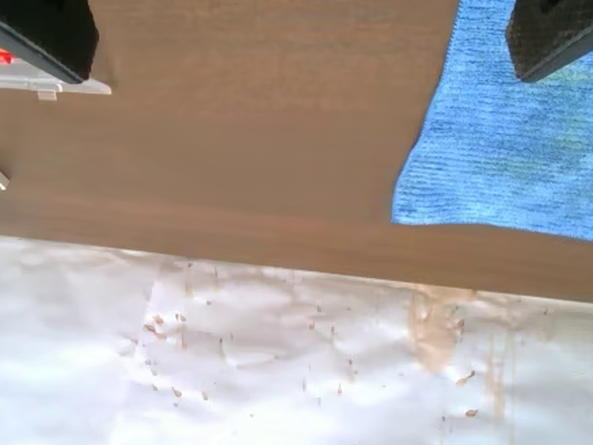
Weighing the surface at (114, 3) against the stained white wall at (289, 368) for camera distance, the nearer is the surface at (114, 3).
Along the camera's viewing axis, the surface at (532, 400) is 528 millimeters out.
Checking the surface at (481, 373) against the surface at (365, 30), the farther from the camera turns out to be the surface at (481, 373).
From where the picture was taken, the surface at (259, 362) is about 569 millimeters away.
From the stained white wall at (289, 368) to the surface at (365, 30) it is 423 millimeters.
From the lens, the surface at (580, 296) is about 556 millimeters away.
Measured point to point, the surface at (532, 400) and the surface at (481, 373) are 66 millimeters apart.
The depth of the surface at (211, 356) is 576 millimeters.
